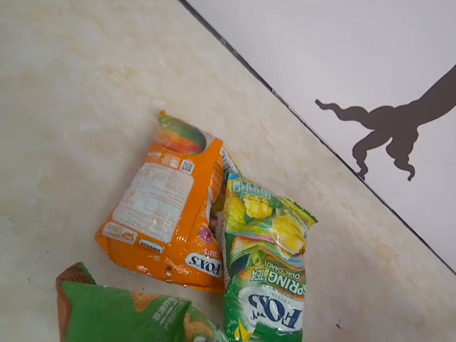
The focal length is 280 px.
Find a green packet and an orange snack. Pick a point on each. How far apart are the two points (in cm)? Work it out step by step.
Green packet: pixel (268, 225), depth ≈ 25.5 cm
Orange snack: pixel (154, 237), depth ≈ 24.6 cm
Offset across the image ≈ 10.3 cm
Depth offset = 25.5 − 24.6 = 0.9 cm
Distance = √(offset across the image² + depth offset²) = √(10.3² + 0.9²) = 10.3 cm
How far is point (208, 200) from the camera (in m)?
0.26
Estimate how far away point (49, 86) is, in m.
0.27
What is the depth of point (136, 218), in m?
0.24
